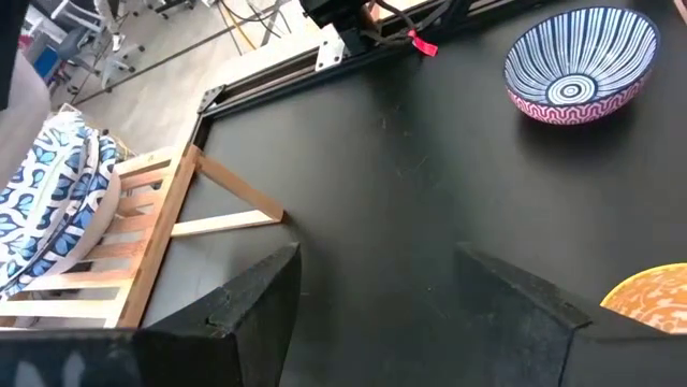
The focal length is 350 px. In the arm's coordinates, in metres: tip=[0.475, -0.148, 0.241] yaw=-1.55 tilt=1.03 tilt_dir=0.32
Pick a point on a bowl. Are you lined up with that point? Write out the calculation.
Bowl: pixel (581, 58)
Where the gripper would land if lowered straight down: (488, 369)
Gap right in the image ≈ 0.162 m
Gap up in the image ≈ 0.275 m
Image right, in the arm's axes = (cos(yaw), sin(yaw)) = (cos(-1.55), sin(-1.55)) = (0.021, -1.000)
Image up, in the arm's axes = (-sin(yaw), cos(yaw)) = (1.000, 0.021)
Move = gap right × image right + gap up × image up = 0.162 × (0.021, -1.000) + 0.275 × (1.000, 0.021) = (0.278, -0.156) m
New position = tip + move = (0.475, -0.148) + (0.278, -0.156) = (0.753, -0.304) m
Distance to move = √(0.278² + (-0.156)²) = 0.319 m
Lined up (within 0.02 m)? 0.319 ≥ 0.02, so no
